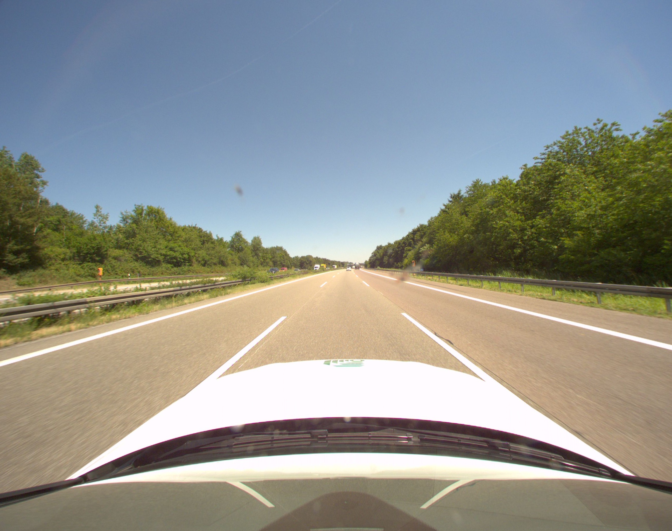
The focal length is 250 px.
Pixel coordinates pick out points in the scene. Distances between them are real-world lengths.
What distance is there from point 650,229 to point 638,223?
1.46 metres

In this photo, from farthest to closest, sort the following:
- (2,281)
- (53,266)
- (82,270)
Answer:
(82,270) > (53,266) > (2,281)

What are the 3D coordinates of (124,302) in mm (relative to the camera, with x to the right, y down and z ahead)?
(-8114, 1442, 9426)

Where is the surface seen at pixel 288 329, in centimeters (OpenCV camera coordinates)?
(-128, 157, 614)

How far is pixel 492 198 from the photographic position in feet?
78.3

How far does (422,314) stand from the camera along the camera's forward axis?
7699mm

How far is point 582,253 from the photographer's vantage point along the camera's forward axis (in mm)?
14603

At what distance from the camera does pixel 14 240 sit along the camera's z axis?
947 inches

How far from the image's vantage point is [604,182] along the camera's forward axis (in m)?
17.3

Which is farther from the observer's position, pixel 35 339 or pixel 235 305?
pixel 235 305

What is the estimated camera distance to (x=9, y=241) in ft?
79.2

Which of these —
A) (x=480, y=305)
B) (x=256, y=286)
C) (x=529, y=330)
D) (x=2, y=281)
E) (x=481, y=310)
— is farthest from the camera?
(x=2, y=281)

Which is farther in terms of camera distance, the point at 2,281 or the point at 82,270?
the point at 82,270

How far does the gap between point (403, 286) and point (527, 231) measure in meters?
11.1

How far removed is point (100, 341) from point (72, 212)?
2833 inches

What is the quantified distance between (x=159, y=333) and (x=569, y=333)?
925cm

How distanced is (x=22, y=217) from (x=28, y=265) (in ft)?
16.4

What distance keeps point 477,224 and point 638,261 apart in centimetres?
1647

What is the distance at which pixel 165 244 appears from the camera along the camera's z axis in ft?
149

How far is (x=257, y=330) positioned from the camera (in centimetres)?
609

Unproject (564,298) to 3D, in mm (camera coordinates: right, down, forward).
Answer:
(9256, 1415, 10382)

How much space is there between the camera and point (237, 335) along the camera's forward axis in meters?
5.69
